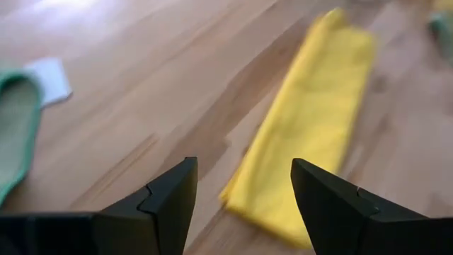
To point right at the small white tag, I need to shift 19.1 cm left and 3.6 cm up.
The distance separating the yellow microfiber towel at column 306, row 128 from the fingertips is 16.5 cm.
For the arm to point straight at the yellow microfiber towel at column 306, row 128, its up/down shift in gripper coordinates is 3.0 cm down.
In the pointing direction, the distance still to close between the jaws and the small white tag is 13.4 cm.
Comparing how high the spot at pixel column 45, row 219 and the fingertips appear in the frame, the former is lower.
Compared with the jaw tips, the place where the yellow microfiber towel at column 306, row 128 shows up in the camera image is higher.
